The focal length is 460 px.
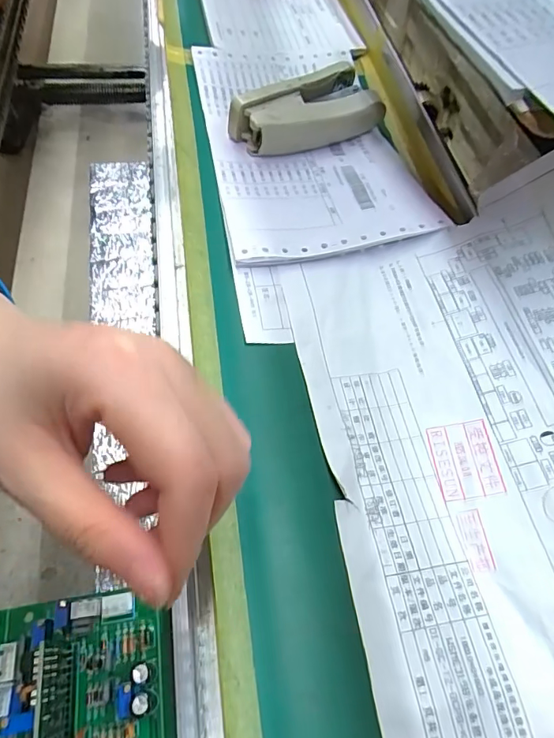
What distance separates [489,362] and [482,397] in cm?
2.1

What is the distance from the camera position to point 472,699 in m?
0.179

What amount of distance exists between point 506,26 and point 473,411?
180mm

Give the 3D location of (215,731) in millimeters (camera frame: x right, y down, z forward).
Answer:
(-22, 133, 170)

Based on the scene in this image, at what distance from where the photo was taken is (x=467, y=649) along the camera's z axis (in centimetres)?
18.7

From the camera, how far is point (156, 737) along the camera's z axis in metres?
0.176

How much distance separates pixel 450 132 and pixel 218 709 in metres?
0.603

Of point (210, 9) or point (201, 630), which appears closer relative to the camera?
point (201, 630)

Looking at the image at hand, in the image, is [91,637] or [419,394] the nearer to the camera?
[91,637]

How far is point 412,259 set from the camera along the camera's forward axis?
286 mm

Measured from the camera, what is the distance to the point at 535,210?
10.65 inches

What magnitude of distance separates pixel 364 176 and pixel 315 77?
0.092 meters

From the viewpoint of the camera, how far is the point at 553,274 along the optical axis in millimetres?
256

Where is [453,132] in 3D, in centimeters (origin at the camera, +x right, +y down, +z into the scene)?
(20.1, -26.9, 52.8)

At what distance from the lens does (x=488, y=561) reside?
0.207 meters

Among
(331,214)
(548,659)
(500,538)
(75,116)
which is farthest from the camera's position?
(75,116)

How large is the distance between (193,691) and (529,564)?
0.149 m

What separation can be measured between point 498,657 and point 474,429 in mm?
98

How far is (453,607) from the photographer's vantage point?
195 mm

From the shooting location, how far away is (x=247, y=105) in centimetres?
32.0

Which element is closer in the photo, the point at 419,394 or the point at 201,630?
the point at 201,630

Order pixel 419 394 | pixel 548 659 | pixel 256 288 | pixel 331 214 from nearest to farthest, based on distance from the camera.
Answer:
pixel 548 659, pixel 419 394, pixel 256 288, pixel 331 214

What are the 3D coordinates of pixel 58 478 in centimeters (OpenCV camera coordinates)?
(-6.2, 3.1, 13.2)
